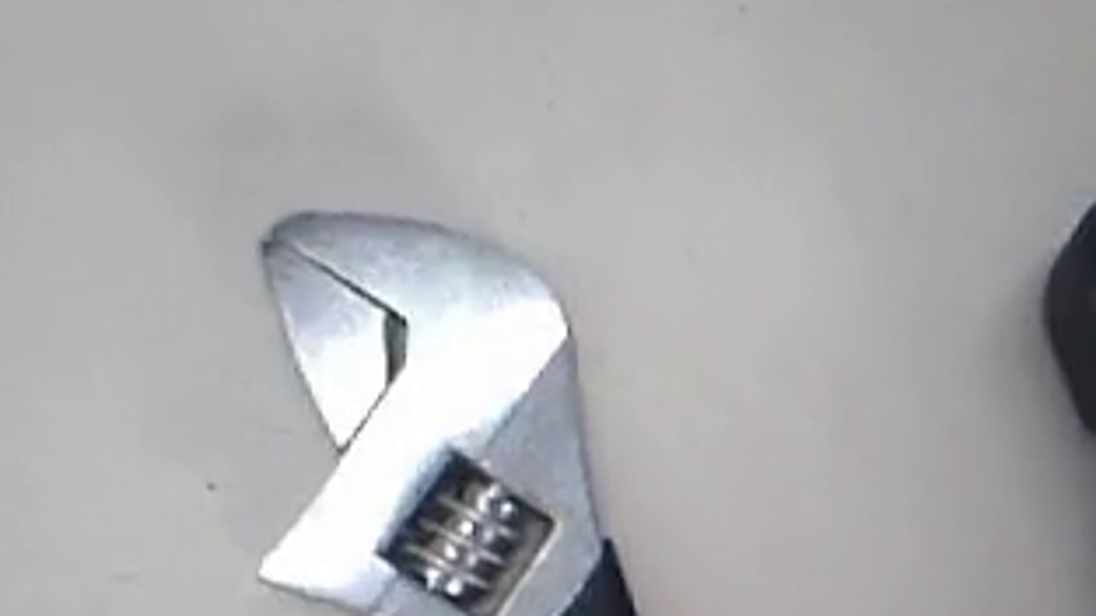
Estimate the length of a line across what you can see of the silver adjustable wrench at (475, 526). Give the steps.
Real size: about 4.0 cm
Edges: (297, 594), (589, 484)
Apparent size = sqrt((589 - 297)^2 + (594 - 484)^2) = 312 px
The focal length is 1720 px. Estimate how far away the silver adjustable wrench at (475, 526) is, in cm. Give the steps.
Distance = focal length * real size / apparent size = 1720 * 4.0 / 312 = 22.1 cm
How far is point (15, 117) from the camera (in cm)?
22.3
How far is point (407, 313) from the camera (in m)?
0.22
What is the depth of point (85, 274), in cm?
22.1
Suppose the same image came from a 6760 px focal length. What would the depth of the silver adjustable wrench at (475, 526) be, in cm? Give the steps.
Distance = focal length * real size / apparent size = 6760 * 4.0 / 312 = 86.7 cm
